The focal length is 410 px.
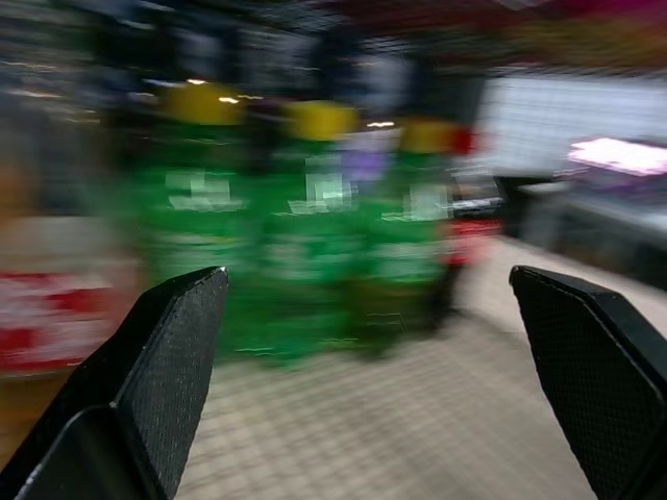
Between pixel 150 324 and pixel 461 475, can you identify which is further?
pixel 461 475

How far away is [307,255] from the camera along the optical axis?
0.21 m

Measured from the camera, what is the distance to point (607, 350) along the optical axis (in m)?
0.07

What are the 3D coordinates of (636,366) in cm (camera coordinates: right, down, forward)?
(4.6, 1.8, 6.2)

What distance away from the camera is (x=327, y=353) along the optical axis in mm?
266

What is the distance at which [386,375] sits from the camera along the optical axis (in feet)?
0.84

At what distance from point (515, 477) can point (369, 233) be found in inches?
5.50

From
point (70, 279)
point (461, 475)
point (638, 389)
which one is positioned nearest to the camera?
point (638, 389)

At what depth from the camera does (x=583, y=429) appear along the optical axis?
0.07 metres

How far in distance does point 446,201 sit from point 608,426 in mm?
185

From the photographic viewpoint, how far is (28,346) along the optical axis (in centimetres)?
14.2

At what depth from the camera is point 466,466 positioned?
199 mm

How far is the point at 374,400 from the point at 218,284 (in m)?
0.17

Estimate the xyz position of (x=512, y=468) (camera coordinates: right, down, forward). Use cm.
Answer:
(8.7, 10.8, 20.0)

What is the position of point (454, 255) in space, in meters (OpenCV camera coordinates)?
(0.078, 0.004, 0.269)

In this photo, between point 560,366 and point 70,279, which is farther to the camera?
point 70,279

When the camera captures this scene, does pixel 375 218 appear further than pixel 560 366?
Yes

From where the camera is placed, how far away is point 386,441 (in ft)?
0.68

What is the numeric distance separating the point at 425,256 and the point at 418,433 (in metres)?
0.10

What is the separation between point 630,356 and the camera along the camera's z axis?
0.06 meters

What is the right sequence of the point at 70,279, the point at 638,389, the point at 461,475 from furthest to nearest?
the point at 461,475 > the point at 70,279 > the point at 638,389

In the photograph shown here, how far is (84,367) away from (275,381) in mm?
184

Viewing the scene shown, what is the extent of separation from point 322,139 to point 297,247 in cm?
5.6
